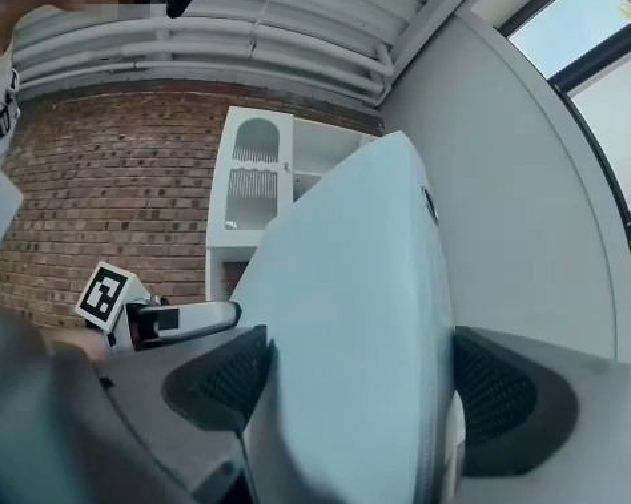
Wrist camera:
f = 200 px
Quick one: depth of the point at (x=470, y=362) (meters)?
0.057 m.
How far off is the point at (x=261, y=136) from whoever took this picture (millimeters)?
832 mm.
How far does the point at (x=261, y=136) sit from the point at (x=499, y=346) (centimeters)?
100.9 cm.
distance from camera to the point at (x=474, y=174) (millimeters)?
827 mm.
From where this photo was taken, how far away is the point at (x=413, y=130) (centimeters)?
125.0 cm.
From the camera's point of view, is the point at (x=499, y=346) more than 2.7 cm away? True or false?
True.
